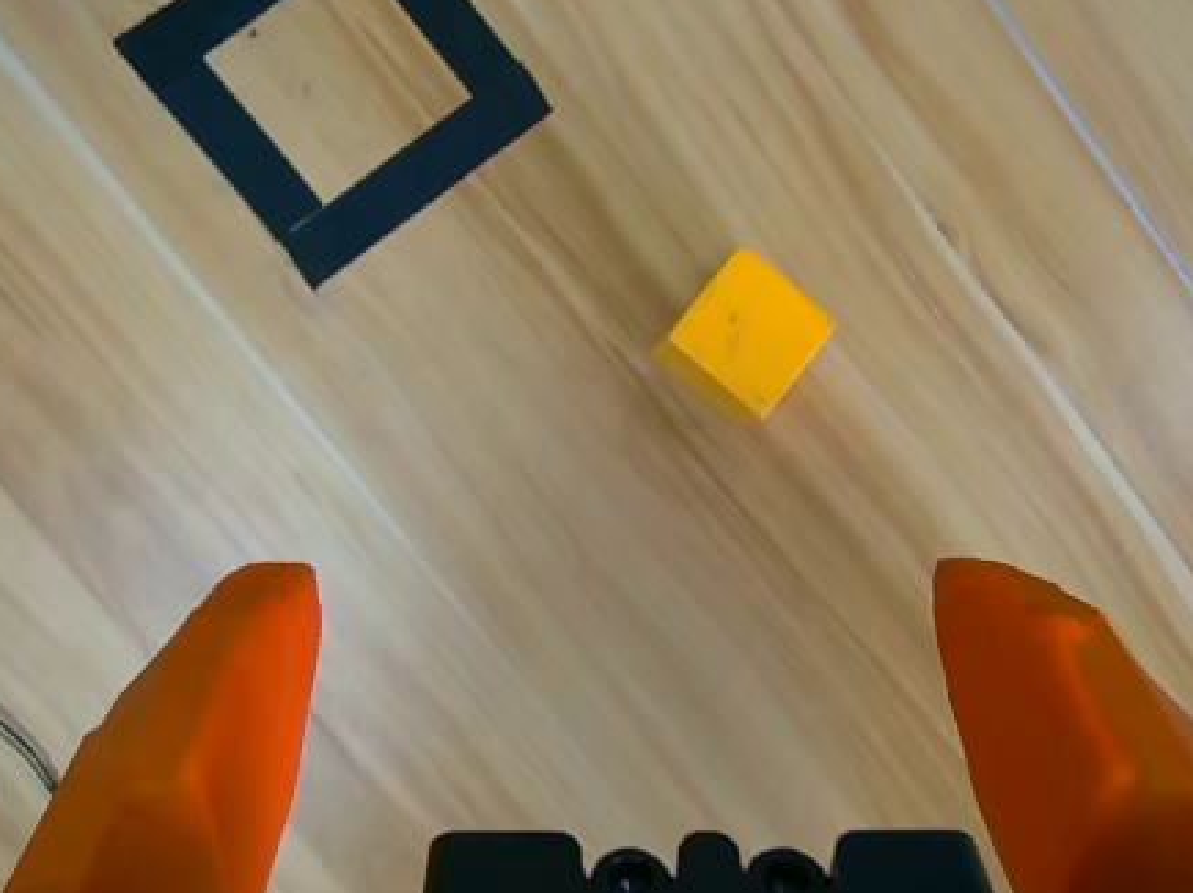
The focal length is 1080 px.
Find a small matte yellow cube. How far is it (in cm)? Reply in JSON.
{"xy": [754, 331], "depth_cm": 33.9}
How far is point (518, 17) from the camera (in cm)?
36.5
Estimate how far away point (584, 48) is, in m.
0.368
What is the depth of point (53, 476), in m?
0.350
